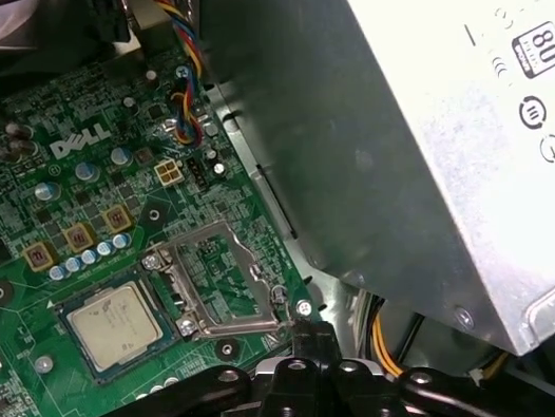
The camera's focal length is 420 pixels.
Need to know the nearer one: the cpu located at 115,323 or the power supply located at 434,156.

the power supply

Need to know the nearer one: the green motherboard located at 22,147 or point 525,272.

point 525,272

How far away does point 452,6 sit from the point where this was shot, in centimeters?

approximately 7.8 centimeters

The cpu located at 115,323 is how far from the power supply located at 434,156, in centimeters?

approximately 16.8 centimeters

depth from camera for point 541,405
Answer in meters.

approximately 0.205 meters

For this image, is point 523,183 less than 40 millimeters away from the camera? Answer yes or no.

no

